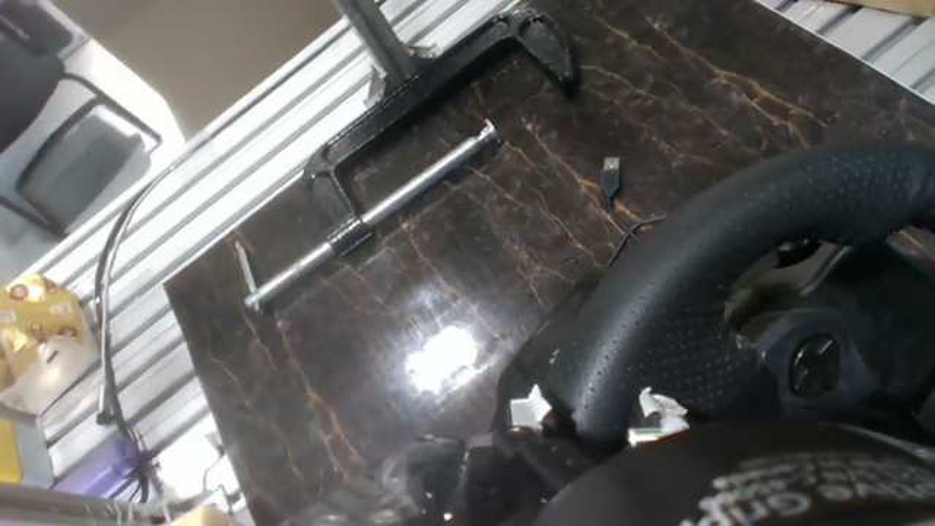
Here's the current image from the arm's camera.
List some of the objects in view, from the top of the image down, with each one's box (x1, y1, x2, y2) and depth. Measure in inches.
1. black metal clamp: [245, 0, 580, 310]; 25.7 in
2. black chair: [0, 34, 162, 237]; 96.7 in
3. yellow plastic bag: [0, 273, 86, 378]; 26.2 in

